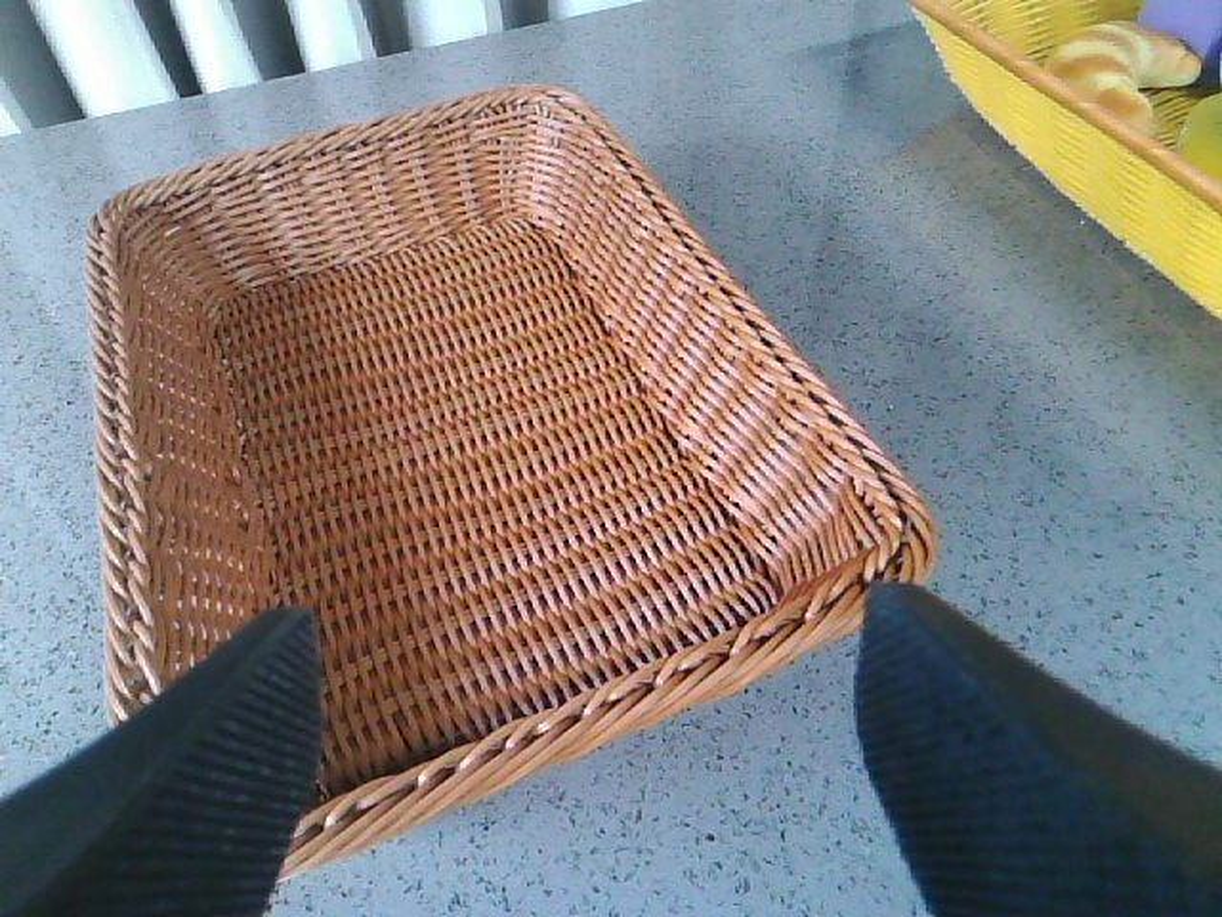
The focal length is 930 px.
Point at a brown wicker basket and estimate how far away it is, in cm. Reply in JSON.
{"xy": [459, 440], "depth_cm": 39.4}
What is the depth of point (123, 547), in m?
0.301
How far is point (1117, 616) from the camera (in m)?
0.336
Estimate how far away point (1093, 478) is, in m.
0.377
